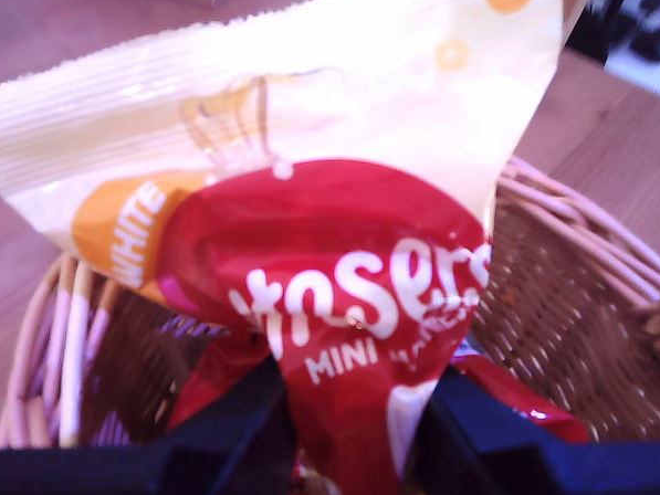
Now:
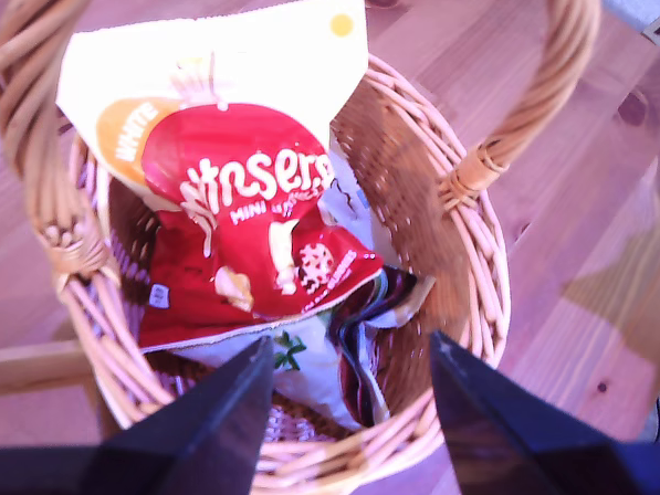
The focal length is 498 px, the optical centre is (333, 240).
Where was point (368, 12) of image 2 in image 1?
hidden
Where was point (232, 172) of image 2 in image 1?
[309, 291]
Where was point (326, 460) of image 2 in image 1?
out of view
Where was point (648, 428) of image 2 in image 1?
out of view
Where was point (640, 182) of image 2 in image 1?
out of view
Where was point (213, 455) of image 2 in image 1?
on the gripper
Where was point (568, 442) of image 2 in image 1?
on the gripper
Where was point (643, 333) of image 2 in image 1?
out of view
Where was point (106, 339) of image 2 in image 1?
out of view
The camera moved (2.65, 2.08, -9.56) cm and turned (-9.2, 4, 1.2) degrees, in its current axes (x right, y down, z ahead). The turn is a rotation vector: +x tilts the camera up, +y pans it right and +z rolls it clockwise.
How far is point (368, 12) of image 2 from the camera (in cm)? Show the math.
Match in image 1: hidden, so can't triangulate
Estimated depth ~ 41.3 cm
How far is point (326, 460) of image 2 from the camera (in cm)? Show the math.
Match in image 1: out of view, so can't triangulate
Estimated depth ~ 17.3 cm
